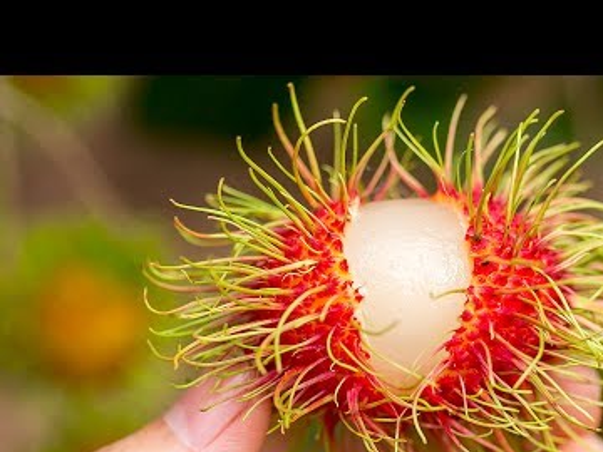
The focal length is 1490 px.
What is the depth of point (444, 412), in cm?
22.4
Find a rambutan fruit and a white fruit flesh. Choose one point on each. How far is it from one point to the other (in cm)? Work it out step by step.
Rambutan fruit: pixel (417, 302), depth: about 21.6 cm
White fruit flesh: pixel (407, 283), depth: about 21.5 cm
Difference in the image plane: about 0.3 cm
Depth difference = 21.6 - 21.5 = 0.1 cm
Total distance = sqrt(difference in the image plane^2 + depth difference^2) = sqrt(0.3^2 + 0.1^2) = 0.3 cm
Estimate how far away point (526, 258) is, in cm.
22.1
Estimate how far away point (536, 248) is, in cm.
22.3
